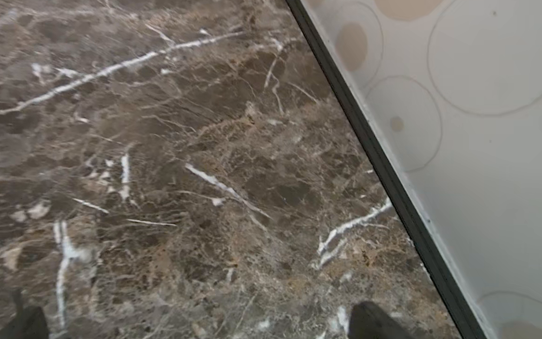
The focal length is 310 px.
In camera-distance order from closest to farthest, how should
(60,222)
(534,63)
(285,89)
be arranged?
1. (60,222)
2. (534,63)
3. (285,89)

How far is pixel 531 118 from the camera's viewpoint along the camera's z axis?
0.291 meters

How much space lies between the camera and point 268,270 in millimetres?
262

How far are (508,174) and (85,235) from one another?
0.350 meters

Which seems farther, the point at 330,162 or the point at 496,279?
the point at 496,279

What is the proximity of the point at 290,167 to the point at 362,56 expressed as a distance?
0.643 feet

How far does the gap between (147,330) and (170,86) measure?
202mm

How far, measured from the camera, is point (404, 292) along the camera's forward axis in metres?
0.293

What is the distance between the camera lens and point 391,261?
300 mm

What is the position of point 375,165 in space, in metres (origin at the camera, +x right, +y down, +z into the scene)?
(0.100, -0.006, 0.348)

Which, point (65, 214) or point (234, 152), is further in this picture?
point (234, 152)

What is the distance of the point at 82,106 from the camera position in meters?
0.257

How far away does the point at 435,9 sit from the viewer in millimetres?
328

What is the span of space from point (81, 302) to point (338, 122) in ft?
0.910

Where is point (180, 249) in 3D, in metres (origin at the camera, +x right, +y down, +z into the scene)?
(-0.072, 0.059, 0.243)

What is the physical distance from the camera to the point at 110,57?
0.287m

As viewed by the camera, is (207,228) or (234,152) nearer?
(207,228)

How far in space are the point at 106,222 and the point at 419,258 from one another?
10.50 inches

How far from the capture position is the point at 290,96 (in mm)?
338

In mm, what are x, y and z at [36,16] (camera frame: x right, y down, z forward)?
(-247, -152, 277)

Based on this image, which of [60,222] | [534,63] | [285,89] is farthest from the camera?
[285,89]

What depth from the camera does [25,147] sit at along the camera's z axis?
0.747 feet

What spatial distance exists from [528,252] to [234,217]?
0.242 metres
